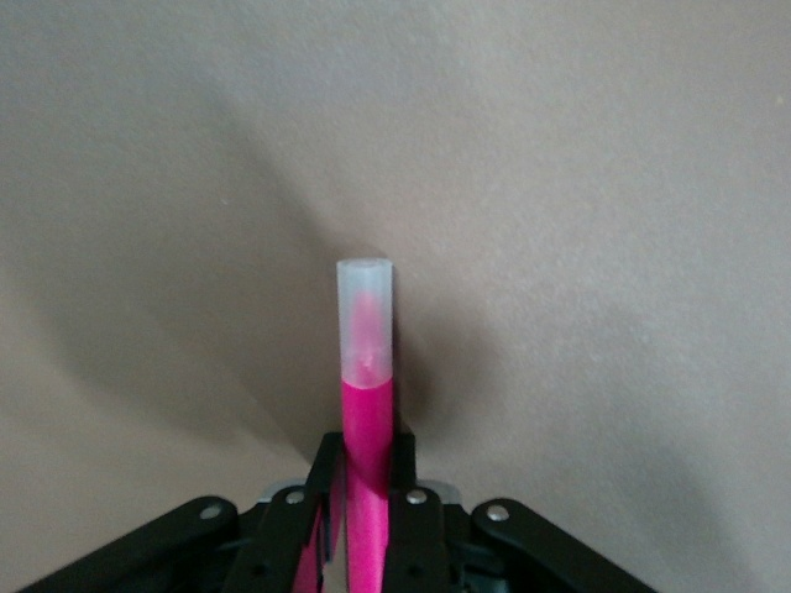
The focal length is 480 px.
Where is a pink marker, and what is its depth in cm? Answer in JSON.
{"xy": [363, 278], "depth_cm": 13.1}
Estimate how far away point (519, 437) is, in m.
0.153
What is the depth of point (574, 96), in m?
0.125
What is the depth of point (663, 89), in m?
0.123
